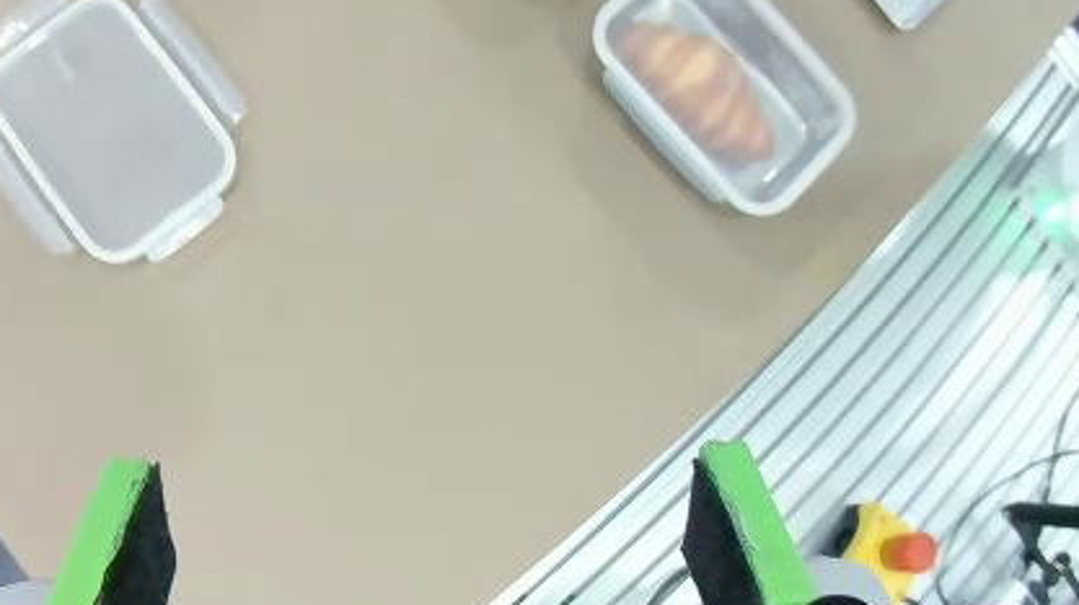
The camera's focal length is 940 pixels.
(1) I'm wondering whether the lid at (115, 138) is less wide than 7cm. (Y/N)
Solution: N
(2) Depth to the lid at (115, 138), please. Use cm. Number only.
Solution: 64.6
